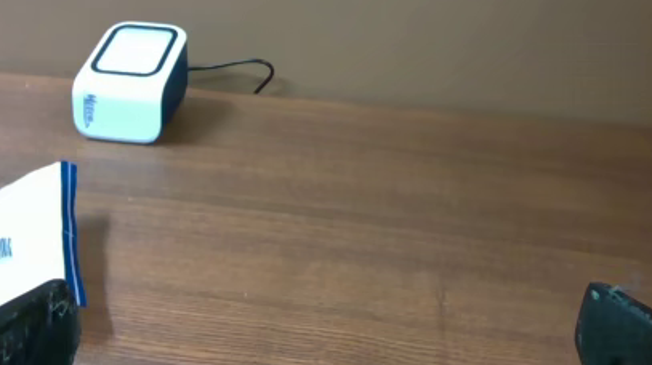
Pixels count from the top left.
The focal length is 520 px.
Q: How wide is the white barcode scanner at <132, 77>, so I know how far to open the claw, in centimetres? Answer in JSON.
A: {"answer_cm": 10.6}
